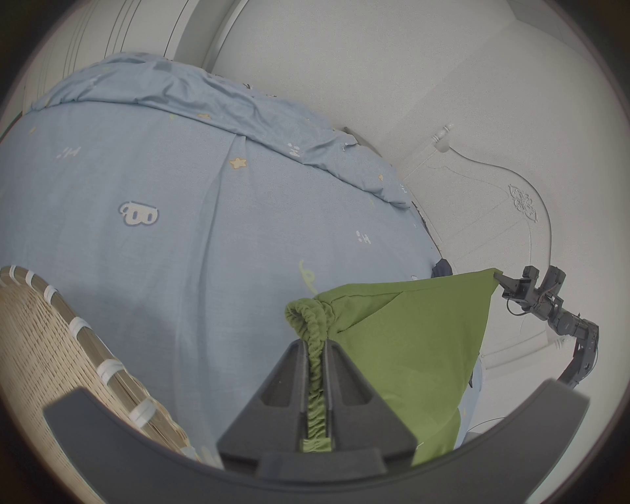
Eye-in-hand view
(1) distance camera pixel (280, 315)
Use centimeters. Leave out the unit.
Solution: 18.7
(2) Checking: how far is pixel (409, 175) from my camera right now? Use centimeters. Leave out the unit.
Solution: 106.9
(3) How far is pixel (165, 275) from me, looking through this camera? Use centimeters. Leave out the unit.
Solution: 13.4
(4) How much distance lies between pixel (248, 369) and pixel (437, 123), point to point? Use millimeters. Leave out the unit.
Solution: 1662
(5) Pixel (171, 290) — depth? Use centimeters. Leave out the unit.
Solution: 13.2
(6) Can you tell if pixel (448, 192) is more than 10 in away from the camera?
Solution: yes
